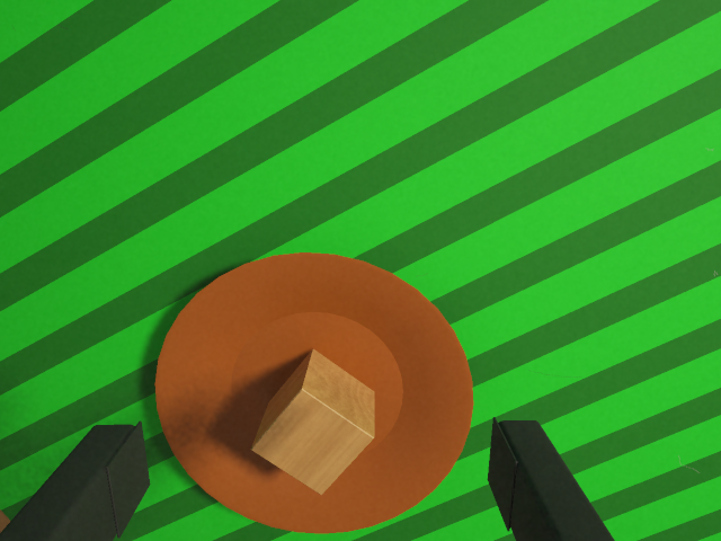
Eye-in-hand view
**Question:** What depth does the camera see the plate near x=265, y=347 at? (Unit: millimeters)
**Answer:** Estimated at 314 millimeters.

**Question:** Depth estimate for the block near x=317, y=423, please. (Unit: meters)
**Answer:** The camera is 0.271 meters from the block near x=317, y=423.

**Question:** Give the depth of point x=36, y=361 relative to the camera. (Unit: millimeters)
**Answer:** That's 327 millimeters.

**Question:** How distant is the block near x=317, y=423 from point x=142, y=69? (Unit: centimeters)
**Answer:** roughly 22.1 centimeters

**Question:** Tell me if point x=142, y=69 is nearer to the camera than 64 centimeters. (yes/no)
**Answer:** Yes.

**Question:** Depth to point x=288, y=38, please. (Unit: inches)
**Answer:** 10.4 inches or so.

